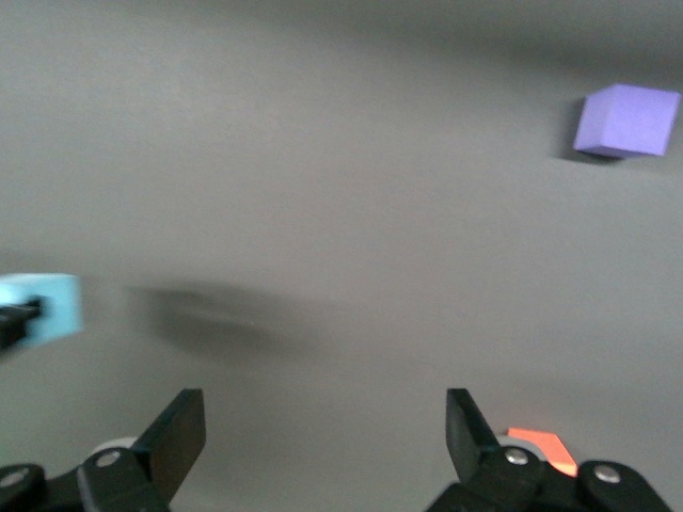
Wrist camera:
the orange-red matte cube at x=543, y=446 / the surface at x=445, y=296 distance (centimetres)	22
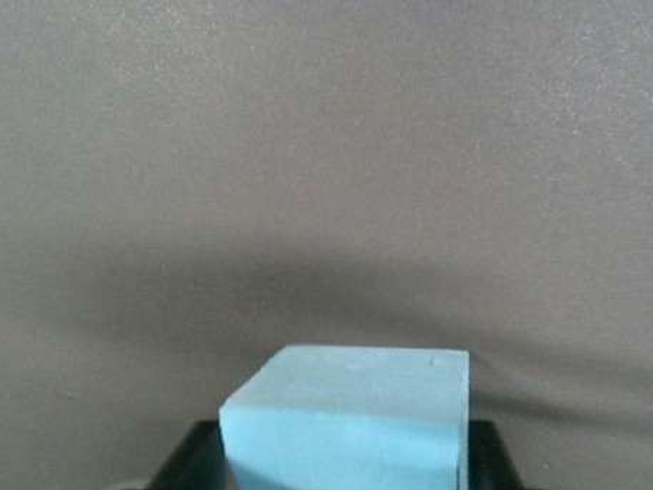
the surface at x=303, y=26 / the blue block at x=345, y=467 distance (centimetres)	14
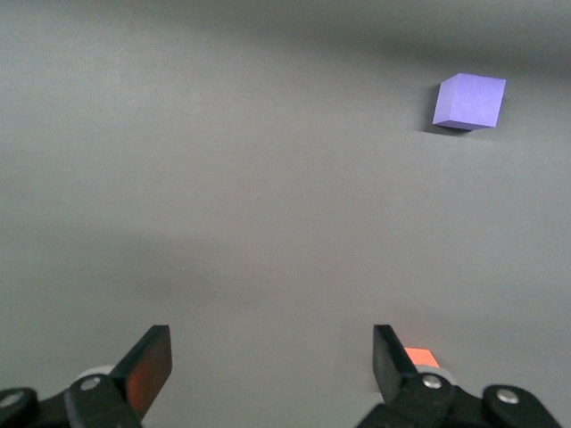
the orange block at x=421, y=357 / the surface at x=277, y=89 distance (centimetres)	47
